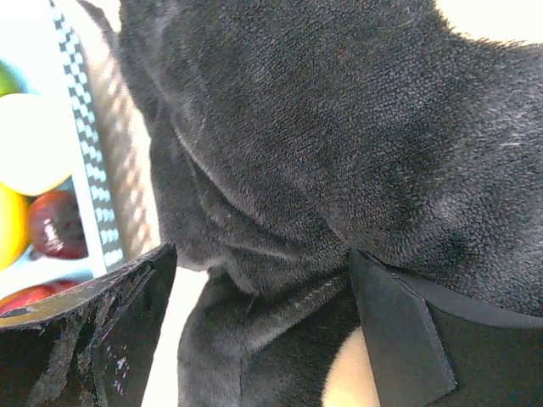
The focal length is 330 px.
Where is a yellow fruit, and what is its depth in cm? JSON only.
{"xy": [13, 203], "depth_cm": 21.3}
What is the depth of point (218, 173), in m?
0.138
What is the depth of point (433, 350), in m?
0.077
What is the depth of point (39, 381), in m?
0.061
